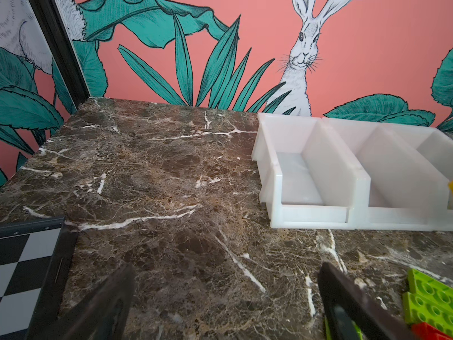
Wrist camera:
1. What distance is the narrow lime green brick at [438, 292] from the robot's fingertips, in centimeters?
30.6
